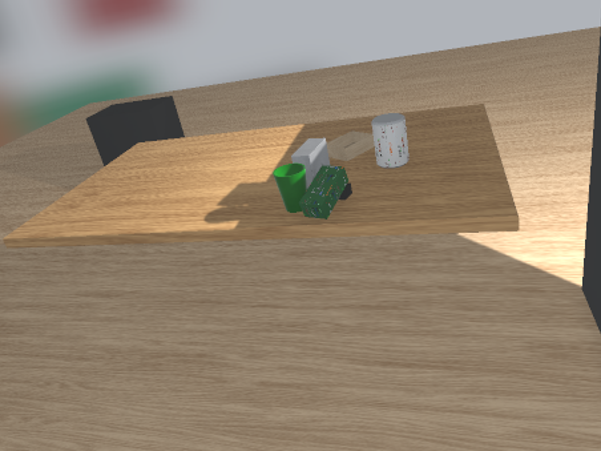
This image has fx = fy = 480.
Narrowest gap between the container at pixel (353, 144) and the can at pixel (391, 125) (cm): 7.4
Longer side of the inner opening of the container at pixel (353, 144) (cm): 9.8
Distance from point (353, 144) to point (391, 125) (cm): 15.7
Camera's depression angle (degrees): 29
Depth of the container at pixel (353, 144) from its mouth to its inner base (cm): 3.2
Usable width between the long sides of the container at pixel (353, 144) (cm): 7.0
